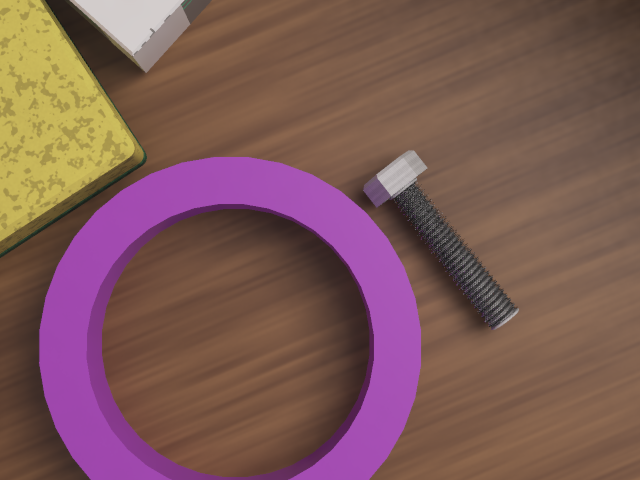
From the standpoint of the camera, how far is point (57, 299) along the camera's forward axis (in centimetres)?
33.0

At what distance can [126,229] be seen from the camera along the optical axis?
331mm

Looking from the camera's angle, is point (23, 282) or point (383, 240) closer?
point (383, 240)

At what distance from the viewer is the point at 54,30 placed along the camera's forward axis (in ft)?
1.079

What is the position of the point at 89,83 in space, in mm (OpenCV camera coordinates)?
(-61, -41, 329)

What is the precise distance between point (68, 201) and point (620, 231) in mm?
154

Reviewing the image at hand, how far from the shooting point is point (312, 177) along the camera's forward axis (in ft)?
1.088

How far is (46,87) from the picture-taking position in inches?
12.89

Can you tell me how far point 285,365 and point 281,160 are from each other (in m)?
0.058

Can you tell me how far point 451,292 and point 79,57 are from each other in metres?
0.122

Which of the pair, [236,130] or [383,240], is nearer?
[383,240]

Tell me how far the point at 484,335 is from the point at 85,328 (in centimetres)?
11.1

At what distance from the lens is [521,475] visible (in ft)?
1.160

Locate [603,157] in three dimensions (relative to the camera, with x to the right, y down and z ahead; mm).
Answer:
(81, -24, 356)

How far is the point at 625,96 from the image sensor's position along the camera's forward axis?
0.357m

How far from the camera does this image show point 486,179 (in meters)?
0.356
